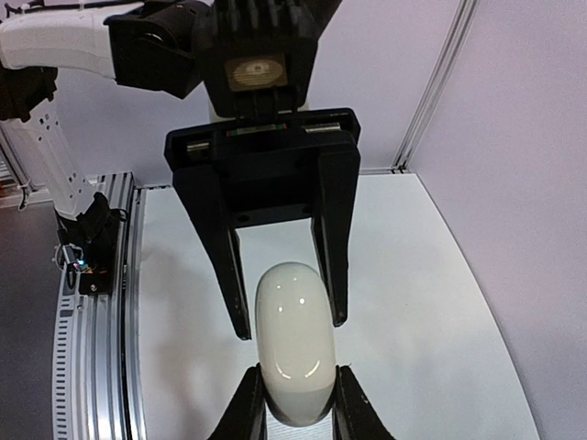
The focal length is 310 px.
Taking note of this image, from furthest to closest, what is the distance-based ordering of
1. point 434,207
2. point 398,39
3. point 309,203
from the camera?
point 434,207 > point 398,39 > point 309,203

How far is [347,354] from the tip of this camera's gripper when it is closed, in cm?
44.8

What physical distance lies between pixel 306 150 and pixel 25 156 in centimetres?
75.9

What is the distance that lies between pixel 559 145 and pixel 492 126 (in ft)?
0.536

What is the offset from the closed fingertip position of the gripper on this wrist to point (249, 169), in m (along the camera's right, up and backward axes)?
(-0.022, 0.076, -0.053)

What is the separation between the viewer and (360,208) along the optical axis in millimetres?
712

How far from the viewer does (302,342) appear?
0.267ft

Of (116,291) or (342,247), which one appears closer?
(342,247)

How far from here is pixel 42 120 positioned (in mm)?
293

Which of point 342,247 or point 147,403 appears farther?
point 147,403

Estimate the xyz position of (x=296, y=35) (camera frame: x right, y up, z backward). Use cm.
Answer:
(0.0, 4.8, -7.2)

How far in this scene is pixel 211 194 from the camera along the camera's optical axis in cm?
13.5

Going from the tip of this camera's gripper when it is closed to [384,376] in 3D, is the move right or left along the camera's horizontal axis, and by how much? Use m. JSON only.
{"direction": "right", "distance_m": 0.153}

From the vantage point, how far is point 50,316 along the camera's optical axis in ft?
1.428

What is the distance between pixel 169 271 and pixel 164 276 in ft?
0.042

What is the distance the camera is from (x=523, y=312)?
0.493 metres

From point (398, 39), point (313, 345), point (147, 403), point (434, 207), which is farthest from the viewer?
point (434, 207)

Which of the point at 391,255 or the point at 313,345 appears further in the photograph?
the point at 391,255

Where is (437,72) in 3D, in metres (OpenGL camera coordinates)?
(0.342, 0.352, -0.644)

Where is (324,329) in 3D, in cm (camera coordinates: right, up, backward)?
(0.8, -3.1, -8.4)

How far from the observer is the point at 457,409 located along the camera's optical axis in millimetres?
440

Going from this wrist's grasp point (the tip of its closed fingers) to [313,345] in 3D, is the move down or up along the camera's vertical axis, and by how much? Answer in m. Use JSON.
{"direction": "up", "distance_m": 0.018}

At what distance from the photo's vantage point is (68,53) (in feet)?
0.639

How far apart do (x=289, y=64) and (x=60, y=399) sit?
0.579 meters

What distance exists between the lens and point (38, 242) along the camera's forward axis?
0.522m

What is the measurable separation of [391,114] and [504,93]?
0.302m

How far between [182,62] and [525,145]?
1.915ft
